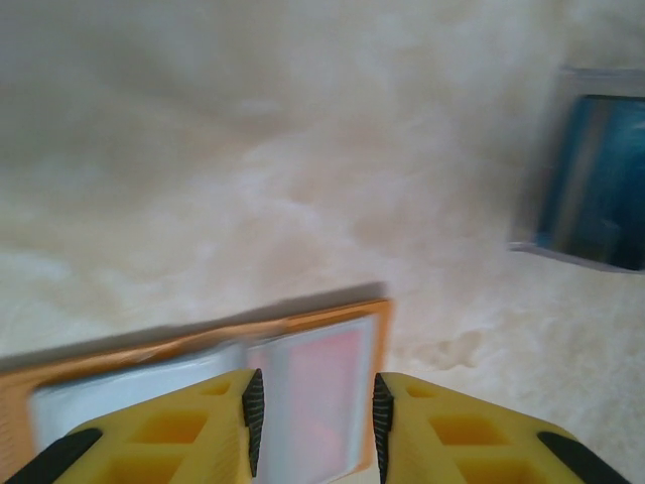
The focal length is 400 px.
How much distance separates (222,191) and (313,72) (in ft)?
0.183

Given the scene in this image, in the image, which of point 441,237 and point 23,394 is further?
point 441,237

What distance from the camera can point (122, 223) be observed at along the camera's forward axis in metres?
0.129

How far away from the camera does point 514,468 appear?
58mm

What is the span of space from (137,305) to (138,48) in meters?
0.083

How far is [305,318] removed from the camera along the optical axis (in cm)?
17.2

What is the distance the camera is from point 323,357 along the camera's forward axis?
179mm

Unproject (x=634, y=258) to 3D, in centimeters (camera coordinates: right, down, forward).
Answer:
(17.2, 0.7, 21.1)

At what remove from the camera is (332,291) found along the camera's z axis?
18.1 cm

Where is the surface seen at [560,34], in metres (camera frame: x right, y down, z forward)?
(0.131, -0.113, 0.210)

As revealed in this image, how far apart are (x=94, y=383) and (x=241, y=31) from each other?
0.128 meters

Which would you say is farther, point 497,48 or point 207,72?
point 497,48

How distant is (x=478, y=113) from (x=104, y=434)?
0.200 metres

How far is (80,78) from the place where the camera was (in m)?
0.112

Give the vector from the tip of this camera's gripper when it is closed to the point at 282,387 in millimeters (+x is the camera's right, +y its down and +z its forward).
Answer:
(-15, 28, 78)

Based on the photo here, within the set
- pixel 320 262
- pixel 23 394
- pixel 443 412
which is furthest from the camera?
pixel 320 262

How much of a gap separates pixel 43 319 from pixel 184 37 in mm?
99

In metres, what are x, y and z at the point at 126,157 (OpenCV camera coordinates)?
(-0.059, -0.027, 0.124)

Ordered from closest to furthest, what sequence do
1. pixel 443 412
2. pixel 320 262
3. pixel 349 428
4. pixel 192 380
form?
pixel 443 412
pixel 192 380
pixel 320 262
pixel 349 428

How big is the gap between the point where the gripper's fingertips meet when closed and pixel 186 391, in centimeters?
3.1

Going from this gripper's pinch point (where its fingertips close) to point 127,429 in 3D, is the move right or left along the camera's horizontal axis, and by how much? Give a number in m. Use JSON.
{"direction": "left", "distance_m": 0.032}

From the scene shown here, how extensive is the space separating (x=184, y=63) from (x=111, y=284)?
7.6 centimetres

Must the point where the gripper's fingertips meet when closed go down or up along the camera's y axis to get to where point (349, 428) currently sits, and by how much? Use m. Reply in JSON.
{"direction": "down", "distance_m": 0.059}

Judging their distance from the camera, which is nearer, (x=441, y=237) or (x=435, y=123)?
(x=435, y=123)

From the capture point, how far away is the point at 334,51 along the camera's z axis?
149 millimetres

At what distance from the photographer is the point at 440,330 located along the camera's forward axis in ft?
0.754

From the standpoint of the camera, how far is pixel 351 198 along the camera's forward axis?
171mm
